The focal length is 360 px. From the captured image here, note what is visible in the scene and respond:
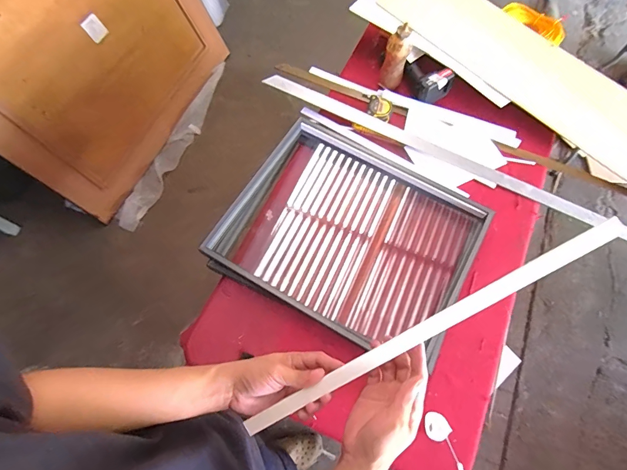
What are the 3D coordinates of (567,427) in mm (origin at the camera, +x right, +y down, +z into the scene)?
(931, 707, 1266)

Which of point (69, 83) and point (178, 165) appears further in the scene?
point (178, 165)

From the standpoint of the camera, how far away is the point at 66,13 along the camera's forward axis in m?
1.329

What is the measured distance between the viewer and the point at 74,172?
4.752ft

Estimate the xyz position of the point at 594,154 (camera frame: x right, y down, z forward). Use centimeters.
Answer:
(84.7, -24.3, 106.9)

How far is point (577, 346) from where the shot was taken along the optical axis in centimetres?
136.4

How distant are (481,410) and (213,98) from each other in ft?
5.896

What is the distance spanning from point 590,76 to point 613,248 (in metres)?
0.930

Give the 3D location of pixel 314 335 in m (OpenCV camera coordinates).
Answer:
(0.003, 0.202, 0.714)

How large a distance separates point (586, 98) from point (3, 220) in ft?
7.133

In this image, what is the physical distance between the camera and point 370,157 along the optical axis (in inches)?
35.23

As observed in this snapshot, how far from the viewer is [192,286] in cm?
150.5

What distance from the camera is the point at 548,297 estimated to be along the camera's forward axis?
147.4cm

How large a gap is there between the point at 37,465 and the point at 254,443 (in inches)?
13.60

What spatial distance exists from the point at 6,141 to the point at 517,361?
2060mm

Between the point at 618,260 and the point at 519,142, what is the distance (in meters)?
1.095

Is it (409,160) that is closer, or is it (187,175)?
(409,160)

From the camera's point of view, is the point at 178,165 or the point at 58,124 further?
the point at 178,165

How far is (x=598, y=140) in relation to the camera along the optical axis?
3.441 ft

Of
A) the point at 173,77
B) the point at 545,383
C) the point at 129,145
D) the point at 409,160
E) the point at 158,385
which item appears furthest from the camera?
the point at 173,77

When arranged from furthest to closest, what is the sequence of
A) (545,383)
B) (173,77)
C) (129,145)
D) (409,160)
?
1. (173,77)
2. (129,145)
3. (545,383)
4. (409,160)

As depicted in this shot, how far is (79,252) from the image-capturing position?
5.126ft

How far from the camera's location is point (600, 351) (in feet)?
4.541
